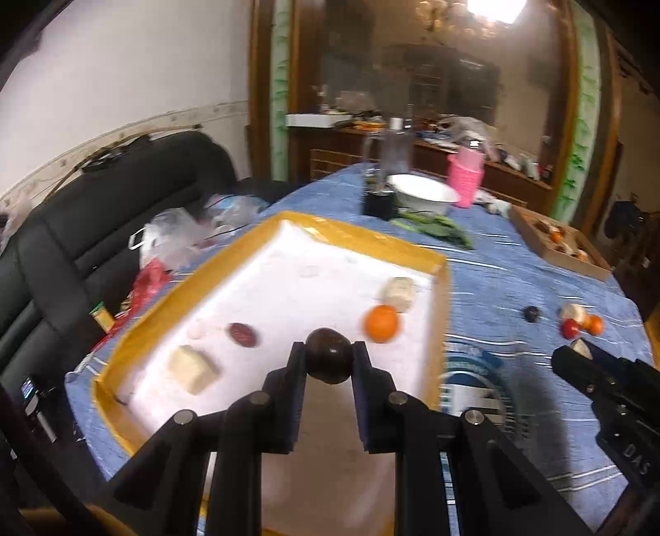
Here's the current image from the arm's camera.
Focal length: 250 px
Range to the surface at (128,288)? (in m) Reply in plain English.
0.655 m from the camera.

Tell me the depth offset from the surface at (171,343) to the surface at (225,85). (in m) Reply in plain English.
Looks like 0.834 m.

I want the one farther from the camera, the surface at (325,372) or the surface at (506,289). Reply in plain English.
The surface at (506,289) sits farther back.

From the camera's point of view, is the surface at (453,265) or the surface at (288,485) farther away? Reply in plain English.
I'd go with the surface at (453,265).

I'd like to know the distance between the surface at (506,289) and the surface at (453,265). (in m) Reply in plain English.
About 0.090 m apart.

